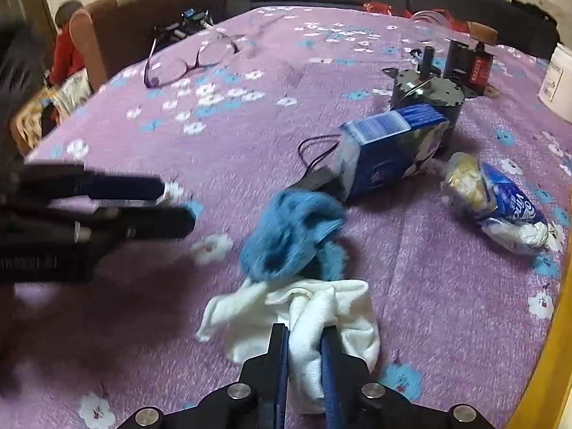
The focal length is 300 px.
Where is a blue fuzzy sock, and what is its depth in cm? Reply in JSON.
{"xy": [294, 234], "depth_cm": 12.5}
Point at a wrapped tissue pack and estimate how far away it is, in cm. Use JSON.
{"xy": [493, 205], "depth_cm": 14.9}
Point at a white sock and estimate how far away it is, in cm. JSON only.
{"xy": [303, 332], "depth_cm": 10.9}
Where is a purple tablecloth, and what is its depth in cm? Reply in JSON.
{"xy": [157, 307], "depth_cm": 15.2}
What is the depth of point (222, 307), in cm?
13.1
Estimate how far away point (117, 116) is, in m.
0.282
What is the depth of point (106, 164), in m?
0.230
